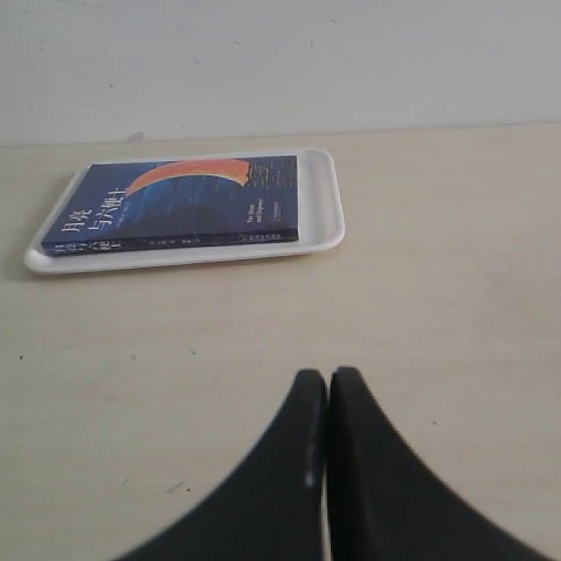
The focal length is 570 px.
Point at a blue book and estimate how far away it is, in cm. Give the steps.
Position in the image: (182, 201)
Opposite edges: (62, 210), (297, 196)
Size in pixels = √((297 − 62)² + (210 − 196)²) = 235 px
Physical size ≈ 21.0 cm
Distance from the camera = focal length × physical size / size in pixels = 570 × 21.0 / 235 = 50.9 cm
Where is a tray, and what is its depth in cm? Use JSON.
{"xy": [325, 199], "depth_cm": 53.9}
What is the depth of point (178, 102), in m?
0.65
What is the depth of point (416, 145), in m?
0.64
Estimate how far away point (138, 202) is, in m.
0.53
